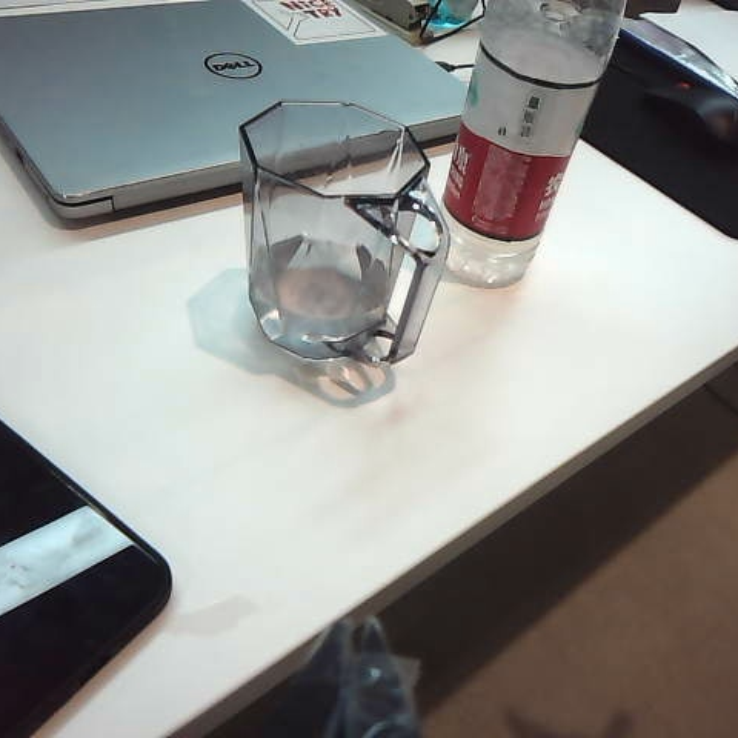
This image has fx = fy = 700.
To line up with the mug, the gripper must shift left.
In the pointing direction, the distance still to close between the jaws and the mug is 21.1 centimeters.
